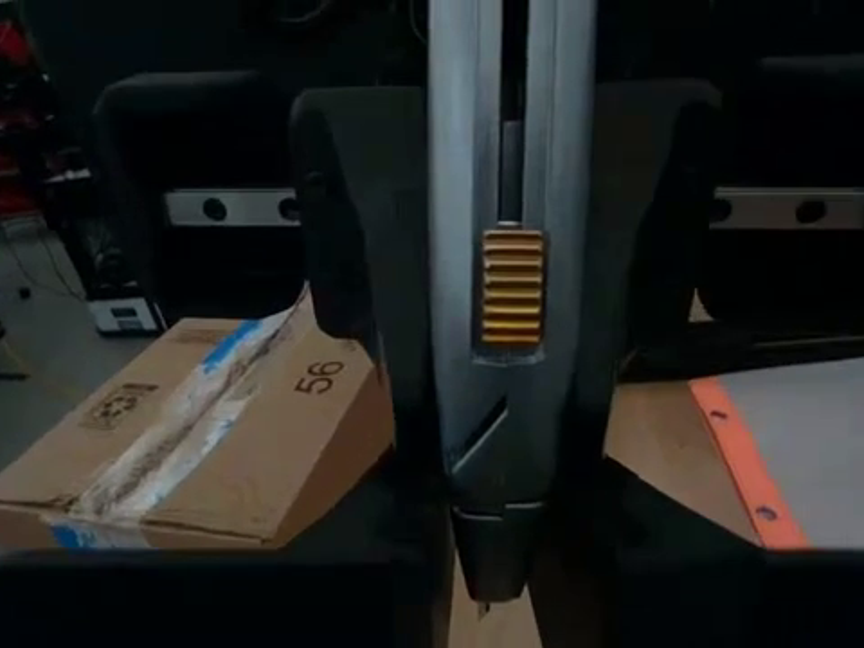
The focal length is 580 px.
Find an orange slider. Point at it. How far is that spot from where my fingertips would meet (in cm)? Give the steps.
Where the fingertips would meet: at (480, 431), depth ≈ 11.0 cm
Orange slider: at (512, 290), depth ≈ 7.2 cm
Forward = object depth − fingertip depth = 7.2 − 11.0 = -3.8 cm
Right of the fingertips ≈ 0.0 cm
Down from the fingertips ≈ -2.4 cm
Straight-line distance = √(forward² + right² + down²) = √((-3.8)² + 0.0² + (-2.4)²) = 4.5 cm
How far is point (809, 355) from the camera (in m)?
0.533
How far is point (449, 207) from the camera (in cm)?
7.2
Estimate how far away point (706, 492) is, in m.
0.434
